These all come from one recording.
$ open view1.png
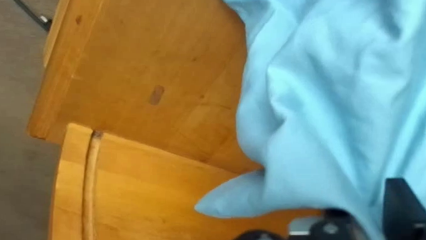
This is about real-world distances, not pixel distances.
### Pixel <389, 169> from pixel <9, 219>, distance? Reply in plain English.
approx 166.4cm

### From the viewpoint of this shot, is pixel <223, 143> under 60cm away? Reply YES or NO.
YES.

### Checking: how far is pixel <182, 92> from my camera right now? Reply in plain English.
I'd estimate 34.1cm.

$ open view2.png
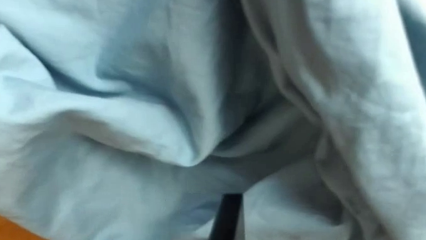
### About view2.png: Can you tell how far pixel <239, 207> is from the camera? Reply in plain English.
14.4cm, roughly.

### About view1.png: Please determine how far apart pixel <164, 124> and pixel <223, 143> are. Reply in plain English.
Somewhere around 5.1cm.

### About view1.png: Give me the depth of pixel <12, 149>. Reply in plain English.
Roughly 148.7cm from the viewpoint.

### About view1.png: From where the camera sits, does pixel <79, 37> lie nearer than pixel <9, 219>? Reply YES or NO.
YES.

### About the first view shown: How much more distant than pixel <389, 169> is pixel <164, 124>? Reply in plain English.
My estimate is 20.7cm.

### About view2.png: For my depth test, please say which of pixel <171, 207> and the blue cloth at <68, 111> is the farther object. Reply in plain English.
It's pixel <171, 207>.

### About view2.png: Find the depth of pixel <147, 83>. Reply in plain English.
Somewhere near 24.4cm.

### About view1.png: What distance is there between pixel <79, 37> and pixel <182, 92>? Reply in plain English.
The distance is about 7.6cm.

